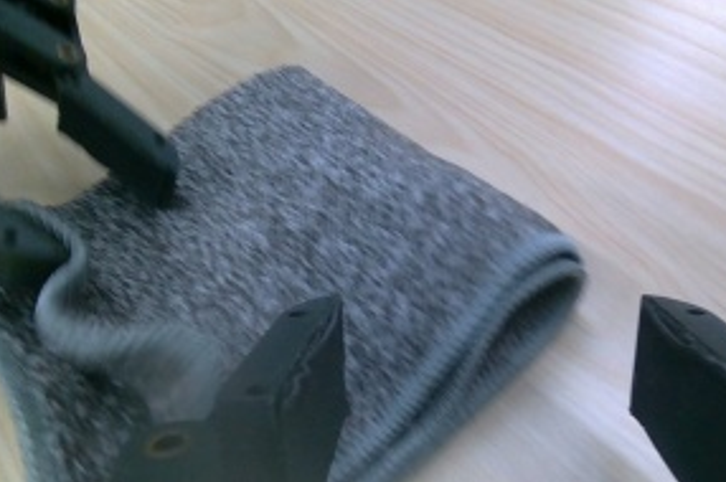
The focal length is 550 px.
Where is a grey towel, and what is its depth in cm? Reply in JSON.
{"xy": [323, 209], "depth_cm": 15.4}
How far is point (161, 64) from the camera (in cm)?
26.5
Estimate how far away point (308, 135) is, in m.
0.173
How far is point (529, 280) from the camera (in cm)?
12.7
